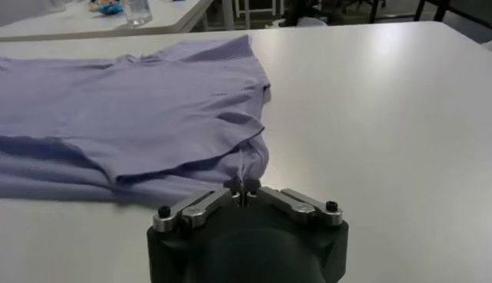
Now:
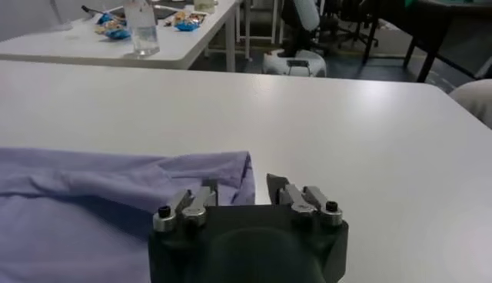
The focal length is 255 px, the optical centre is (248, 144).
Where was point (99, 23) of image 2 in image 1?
[92, 1]
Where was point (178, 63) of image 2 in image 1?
[172, 29]
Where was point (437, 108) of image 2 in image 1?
[439, 41]
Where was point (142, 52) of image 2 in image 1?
[135, 22]
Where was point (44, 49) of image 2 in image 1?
[40, 29]
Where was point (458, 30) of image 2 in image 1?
out of view
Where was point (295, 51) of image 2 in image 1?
[296, 18]
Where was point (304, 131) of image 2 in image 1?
[299, 72]
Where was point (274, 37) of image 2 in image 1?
[275, 8]
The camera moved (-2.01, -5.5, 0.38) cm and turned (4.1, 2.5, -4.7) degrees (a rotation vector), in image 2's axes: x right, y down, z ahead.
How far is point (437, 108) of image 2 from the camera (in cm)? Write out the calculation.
Match in image 1: (439, 41)
Lens distortion: small
With the camera's turn undone = (439, 41) rotated by (-4.1, -2.5, 4.7) degrees = (425, 79)
Disparity in y = 79 - 108 = -29 px
Pixels from centre = 79 - 144 = -65 px
Depth = (focal length × move down - pixels from centre × move ahead) / disparity = (255 × (-5.5) - (-65) × 0.38) / (-29) = (-1402.5 - (-24.7)) / (-29) = -1377.8 / (-29) = 47.5 cm
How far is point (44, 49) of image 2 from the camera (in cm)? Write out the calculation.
Match in image 1: (40, 29)
Lens distortion: small
With the camera's turn undone = (40, 29) rotated by (-4.1, -2.5, 4.7) degrees = (38, 30)
Disparity in y = 30 - 49 = -19 px
Pixels from centre = 30 - 144 = -114 px
Depth = (focal length × move down - pixels from centre × move ahead) / disparity = (255 × (-5.5) - (-114) × 0.38) / (-19) = (-1402.5 - (-43.32)) / (-19) = -1359.18 / (-19) = 71.5 cm
